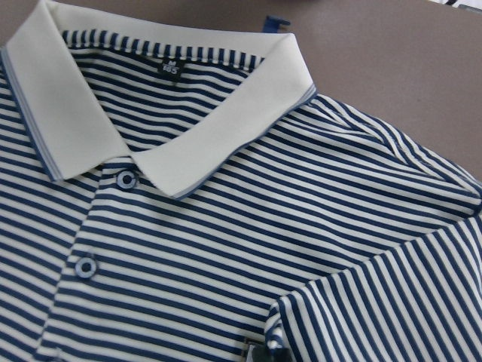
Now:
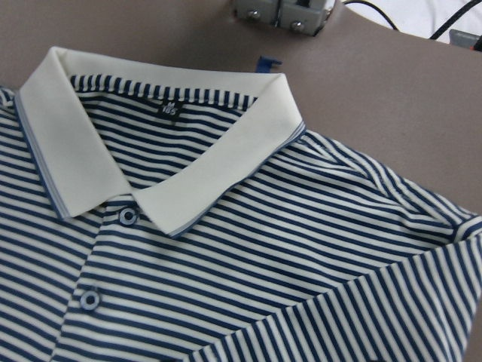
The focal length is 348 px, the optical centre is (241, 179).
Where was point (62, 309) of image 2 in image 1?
[55, 277]
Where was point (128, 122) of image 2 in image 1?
[126, 82]
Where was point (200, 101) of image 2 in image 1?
[204, 60]
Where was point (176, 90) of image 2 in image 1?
[177, 48]
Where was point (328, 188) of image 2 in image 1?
[342, 155]
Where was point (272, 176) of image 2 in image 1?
[280, 140]
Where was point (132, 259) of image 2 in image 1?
[132, 225]
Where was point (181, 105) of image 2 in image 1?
[183, 64]
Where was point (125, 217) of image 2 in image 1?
[123, 181]
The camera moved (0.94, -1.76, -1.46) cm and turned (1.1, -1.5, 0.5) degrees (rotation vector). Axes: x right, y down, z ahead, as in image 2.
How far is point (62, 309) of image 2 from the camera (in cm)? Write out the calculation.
In image 1: (55, 277)
Lens distortion: small
Without the rotation = (55, 277) rotated by (-1.1, 1.5, -0.5) degrees = (66, 284)
Shift in y = 284 − 309 = -25 px
Pixels from centre = 284 − 179 = 105 px
Depth = (focal length × move down − pixels from centre × move ahead) ÷ shift = (348 × (-1.76) − 105 × (-1.46)) ÷ (-25) = (-612.48 − (-153.3)) ÷ (-25) = -459.18 ÷ (-25) = 18.4 cm
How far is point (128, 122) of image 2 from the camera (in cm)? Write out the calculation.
In image 1: (126, 82)
Lens distortion: small
Without the rotation = (126, 82) rotated by (-1.1, 1.5, -0.5) degrees = (136, 91)
Shift in y = 91 − 122 = -31 px
Pixels from centre = 91 − 179 = -88 px
Depth = (focal length × move down − pixels from centre × move ahead) ÷ shift = (348 × (-1.76) − (-88) × (-1.46)) ÷ (-31) = (-612.48 − 128.48) ÷ (-31) = -740.96 ÷ (-31) = 23.9 cm
